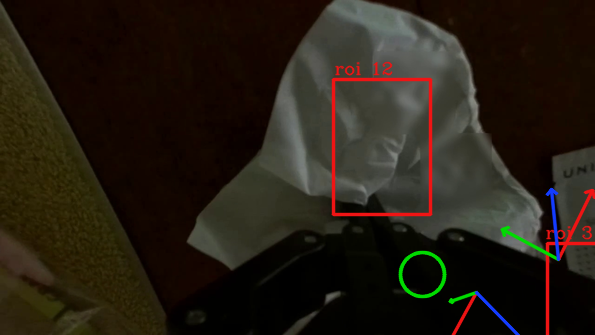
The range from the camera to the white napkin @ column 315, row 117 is 0.143 meters.
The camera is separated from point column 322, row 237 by 0.122 meters.
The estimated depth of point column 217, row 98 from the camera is 0.166 meters.
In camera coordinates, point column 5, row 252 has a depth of 0.156 meters.
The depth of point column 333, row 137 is 0.144 meters.
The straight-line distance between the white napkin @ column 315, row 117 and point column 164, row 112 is 0.076 meters.
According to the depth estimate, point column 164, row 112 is 0.165 meters from the camera.
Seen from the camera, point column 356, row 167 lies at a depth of 0.144 meters.
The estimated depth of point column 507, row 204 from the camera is 0.157 meters.
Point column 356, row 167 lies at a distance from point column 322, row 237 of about 0.037 meters.
